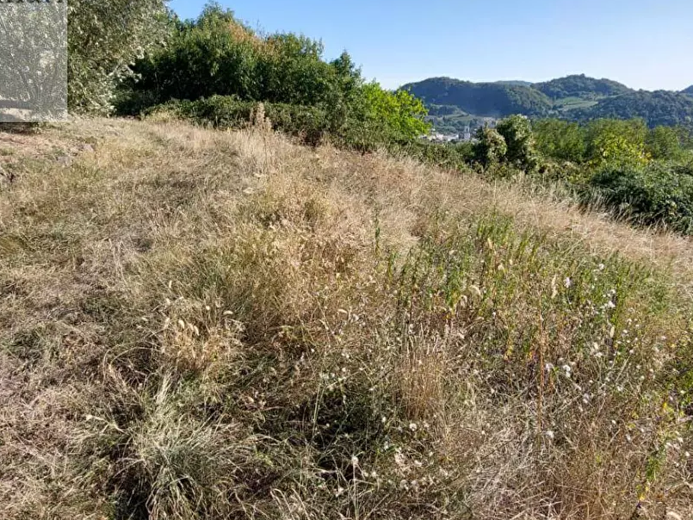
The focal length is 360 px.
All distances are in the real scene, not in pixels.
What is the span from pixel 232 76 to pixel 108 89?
8.90 metres

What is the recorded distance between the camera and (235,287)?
2.34 m

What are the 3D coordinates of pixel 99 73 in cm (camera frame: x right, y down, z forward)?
(-472, -356, 678)

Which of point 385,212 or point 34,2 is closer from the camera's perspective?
point 385,212

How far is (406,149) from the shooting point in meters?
8.28

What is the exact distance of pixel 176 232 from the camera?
10.5ft

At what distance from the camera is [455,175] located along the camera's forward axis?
682 cm

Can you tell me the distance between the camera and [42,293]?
240 centimetres

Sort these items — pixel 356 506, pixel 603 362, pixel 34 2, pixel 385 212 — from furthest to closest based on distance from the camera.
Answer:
pixel 34 2 > pixel 385 212 > pixel 603 362 > pixel 356 506

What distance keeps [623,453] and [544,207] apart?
3.68m

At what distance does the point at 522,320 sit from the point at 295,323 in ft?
4.65

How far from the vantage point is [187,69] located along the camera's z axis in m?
15.2

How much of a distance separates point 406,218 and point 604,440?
2.78 meters

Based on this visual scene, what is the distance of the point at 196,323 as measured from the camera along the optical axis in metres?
2.12

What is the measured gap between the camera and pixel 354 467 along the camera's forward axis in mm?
1387

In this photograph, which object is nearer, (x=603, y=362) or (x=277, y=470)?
(x=277, y=470)

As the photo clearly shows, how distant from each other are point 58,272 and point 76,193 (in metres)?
1.79

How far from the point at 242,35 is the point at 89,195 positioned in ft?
57.2

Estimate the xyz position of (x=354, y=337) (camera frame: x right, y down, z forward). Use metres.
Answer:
(0.04, 0.44, 2.04)

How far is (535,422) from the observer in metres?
1.71

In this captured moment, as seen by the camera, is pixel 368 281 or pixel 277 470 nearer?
pixel 277 470

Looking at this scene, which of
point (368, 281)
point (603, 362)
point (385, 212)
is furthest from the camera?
point (385, 212)

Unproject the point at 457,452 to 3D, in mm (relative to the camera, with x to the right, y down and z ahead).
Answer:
(464, 807, 1521)
